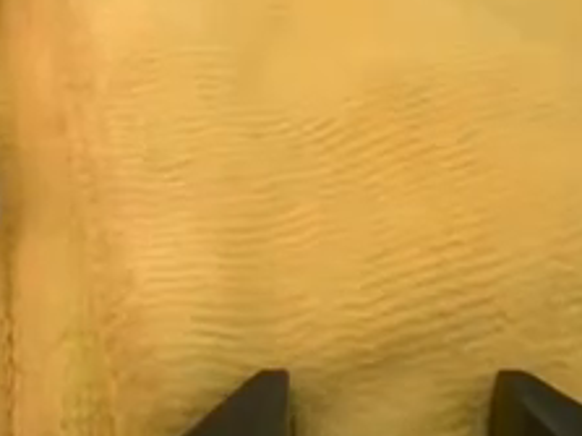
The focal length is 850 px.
Is the spot at pixel (486, 152) more than 6cm from where the picture was taken? Return JSON.
Answer: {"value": true}
How far is the spot at pixel (541, 103) from me, looking through this camera, in cm? Return JSON.
Answer: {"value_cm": 12.7}
The spot at pixel (379, 288) and the spot at pixel (424, 37): which of them is farther from the lens? Return JSON.
Answer: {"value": "spot at pixel (424, 37)"}
Report the depth value at the spot at pixel (345, 207). I need it in cm. Return JSON.
Answer: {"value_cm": 11.8}
Compute the depth of the spot at pixel (257, 144) in camera coordinates. I need it in cm. Return JSON.
Answer: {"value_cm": 12.4}
What's the depth of the spot at pixel (283, 259) in this frame, in cm? Return JSON.
Answer: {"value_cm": 11.4}
What's the as-the-crow-flies distance from the spot at pixel (424, 37) to the spot at pixel (486, 152), in cm? Return JSON.
Answer: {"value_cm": 2.3}
